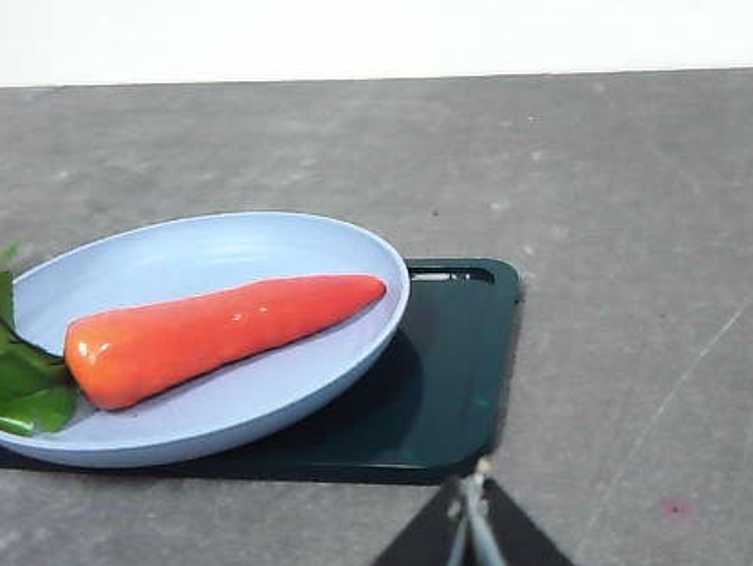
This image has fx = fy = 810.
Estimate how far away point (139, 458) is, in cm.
30.1
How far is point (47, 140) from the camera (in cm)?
66.2
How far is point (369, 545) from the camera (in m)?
0.28
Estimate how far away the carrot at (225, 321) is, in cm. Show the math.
True size ≈ 13.2 cm
Edges: (73, 372), (364, 275)
Apparent size = sqrt((364 - 73)^2 + (372 - 275)^2) = 307 px
Depth = focal length * true size / apparent size = 810 * 13.2 / 307 = 34.8 cm
